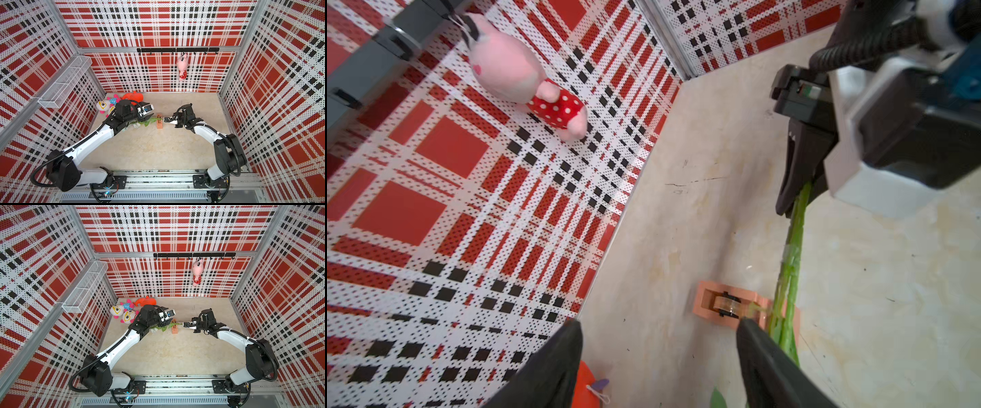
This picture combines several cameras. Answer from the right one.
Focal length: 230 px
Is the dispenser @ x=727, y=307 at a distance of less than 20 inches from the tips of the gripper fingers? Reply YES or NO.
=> YES
